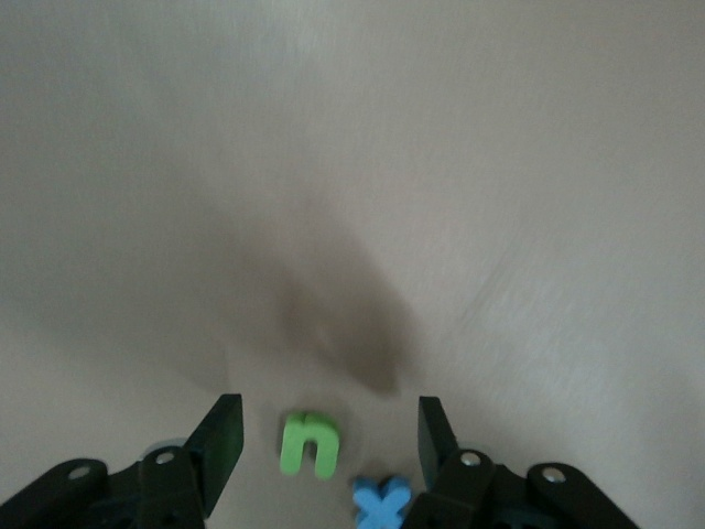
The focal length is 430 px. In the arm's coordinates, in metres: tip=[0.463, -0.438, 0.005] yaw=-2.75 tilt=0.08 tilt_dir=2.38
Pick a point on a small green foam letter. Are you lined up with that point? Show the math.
Small green foam letter: at (316, 429)
Going straight down, the gripper lands at: (330, 415)
Gap right in the picture ~ -0.006 m
Gap up in the picture ~ -0.003 m
Picture right, in the arm's axes = (cos(yaw), sin(yaw)) = (cos(-2.75), sin(-2.75)) = (-0.924, -0.382)
Picture up, in the arm's axes = (-sin(yaw), cos(yaw)) = (0.382, -0.924)
Move = gap right * picture right + gap up * picture up = -0.006 * (-0.924, -0.382) + (-0.003) * (0.382, -0.924) = (0.004, 0.005) m
New position = tip + move = (0.463, -0.438) + (0.004, 0.005) = (0.467, -0.433) m
Distance to move = sqrt(0.004**2 + 0.005**2) = 0.006 m
Lined up (within 0.02 m)? 0.006 < 0.02, so yes
